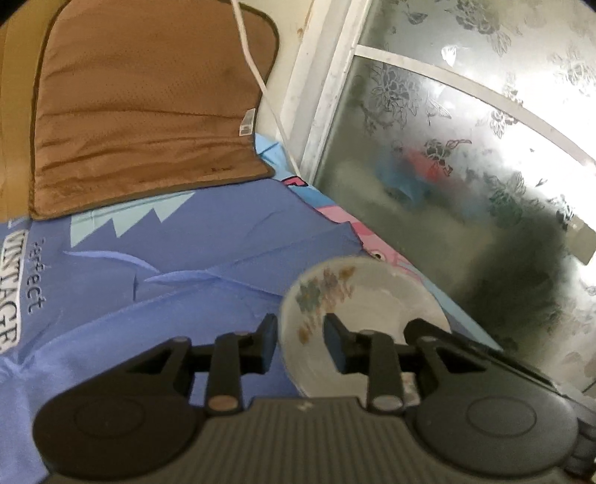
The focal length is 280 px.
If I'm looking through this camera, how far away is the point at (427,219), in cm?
It's 42.8 centimeters away.
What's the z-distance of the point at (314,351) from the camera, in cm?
It's roughly 16.0 centimeters from the lens.
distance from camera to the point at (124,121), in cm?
Somewhere near 29.0 centimeters.
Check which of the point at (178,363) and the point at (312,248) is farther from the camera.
The point at (312,248) is more distant.
